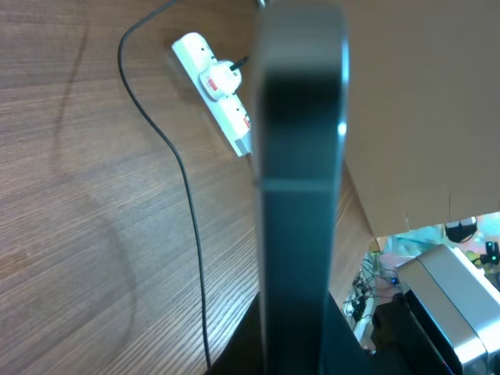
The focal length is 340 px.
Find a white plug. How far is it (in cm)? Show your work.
Location: (220, 78)
Edges: (212, 65), (231, 94)
Size in pixels = √((231 − 212)² + (94 − 65)²) = 35 px
Actual size ≈ 5.1 cm
Depth = focal length × actual size / size in pixels = 340 × 5.1 / 35 = 49.5 cm
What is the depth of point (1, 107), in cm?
31.4
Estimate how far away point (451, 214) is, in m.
0.881
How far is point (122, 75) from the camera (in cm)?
42.9
